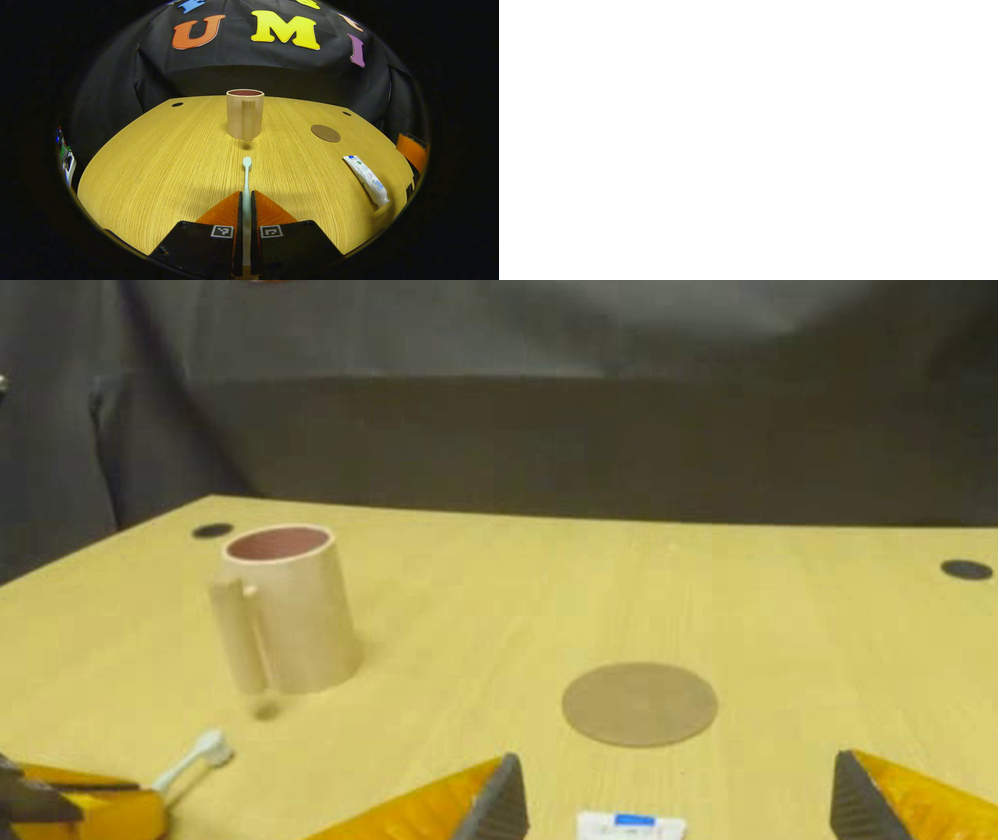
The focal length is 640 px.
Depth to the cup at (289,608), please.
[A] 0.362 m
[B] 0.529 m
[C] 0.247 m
[A] 0.362 m
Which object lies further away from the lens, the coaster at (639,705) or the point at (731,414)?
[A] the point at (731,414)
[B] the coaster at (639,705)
[A] the point at (731,414)
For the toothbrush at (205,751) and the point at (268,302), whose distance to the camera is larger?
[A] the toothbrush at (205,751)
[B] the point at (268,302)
[B] the point at (268,302)
